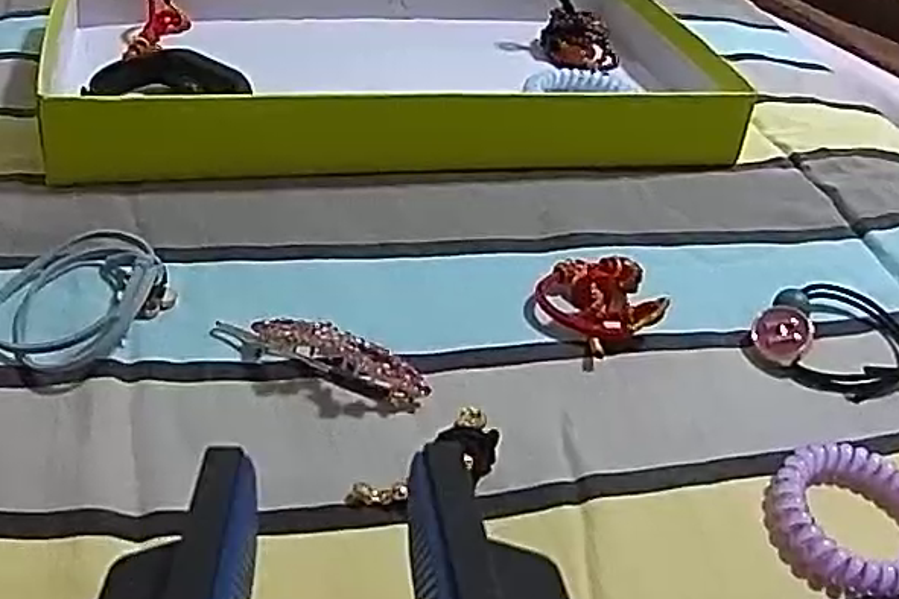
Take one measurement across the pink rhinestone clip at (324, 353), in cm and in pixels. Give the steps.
True size ≈ 5.4 cm
Edges: (243, 324), (427, 390)
Size in the image = √((427 - 243)² + (390 - 324)²) = 195 px
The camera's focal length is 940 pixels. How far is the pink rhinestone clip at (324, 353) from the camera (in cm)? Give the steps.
Depth = focal length × true size / size in the image = 940 × 5.4 / 195 = 26.0 cm
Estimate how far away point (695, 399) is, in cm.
25.3
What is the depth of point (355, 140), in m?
0.329
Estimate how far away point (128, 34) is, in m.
0.432
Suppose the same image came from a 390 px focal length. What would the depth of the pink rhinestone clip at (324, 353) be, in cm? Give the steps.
Depth = focal length × true size / size in the image = 390 × 5.4 / 195 = 10.8 cm
